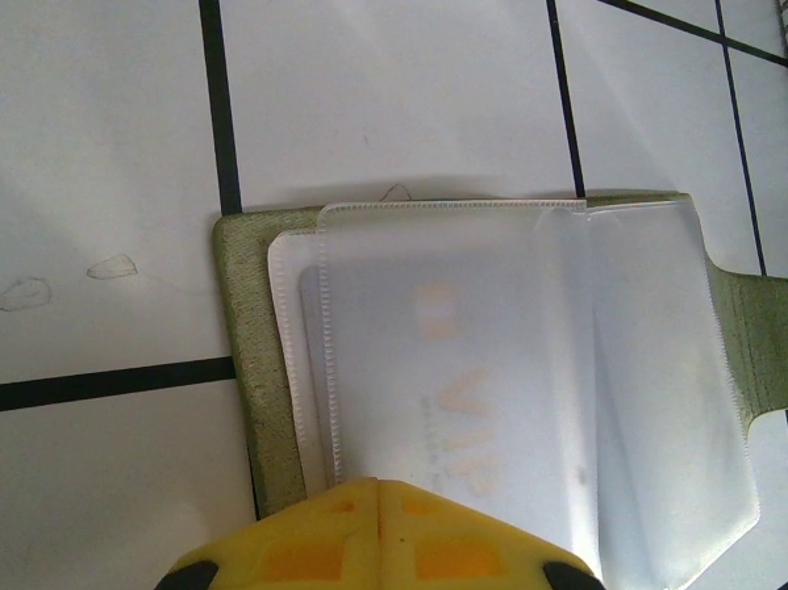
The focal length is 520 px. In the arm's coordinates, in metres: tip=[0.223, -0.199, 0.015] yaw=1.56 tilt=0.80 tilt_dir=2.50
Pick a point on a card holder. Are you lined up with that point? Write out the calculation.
Card holder: at (497, 394)
Where the gripper would land if lowered straight down: (352, 500)
Error right in the picture ≈ 0.025 m
Error up in the picture ≈ 0.020 m
Picture right, in the arm's axes = (cos(yaw), sin(yaw)) = (cos(1.56), sin(1.56)) = (0.011, 1.000)
Picture up, in the arm's axes = (-sin(yaw), cos(yaw)) = (-1.000, 0.011)
Move = error right × picture right + error up × picture up = 0.025 × (0.011, 1.000) + 0.020 × (-1.000, 0.011) = (-0.020, 0.025) m
Goal = tip + move = (0.223, -0.199) + (-0.020, 0.025) = (0.203, -0.174) m
Distance to move = √((-0.020)² + 0.025²) = 0.032 m
Lined up (within 0.02 m)? 0.032 ≥ 0.02, so no
